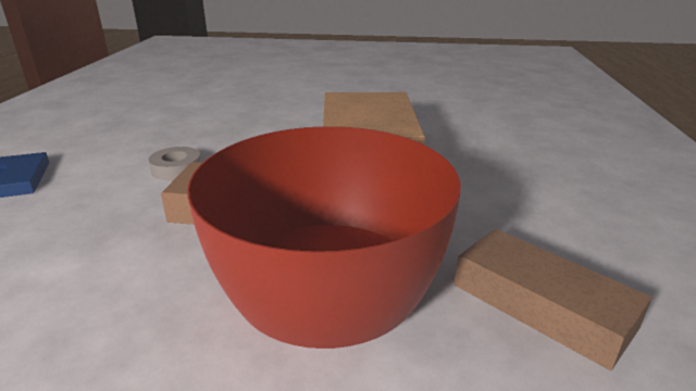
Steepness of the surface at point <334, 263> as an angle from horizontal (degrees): 89 degrees
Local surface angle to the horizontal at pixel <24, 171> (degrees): 0 degrees
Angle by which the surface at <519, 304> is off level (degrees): 90 degrees
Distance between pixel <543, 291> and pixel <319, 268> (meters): 0.187 metres
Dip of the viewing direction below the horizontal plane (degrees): 29 degrees
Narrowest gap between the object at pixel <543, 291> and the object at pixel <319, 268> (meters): 0.017 metres
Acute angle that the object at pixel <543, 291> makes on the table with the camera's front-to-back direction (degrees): 45 degrees
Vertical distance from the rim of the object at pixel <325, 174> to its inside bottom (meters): 0.102 metres
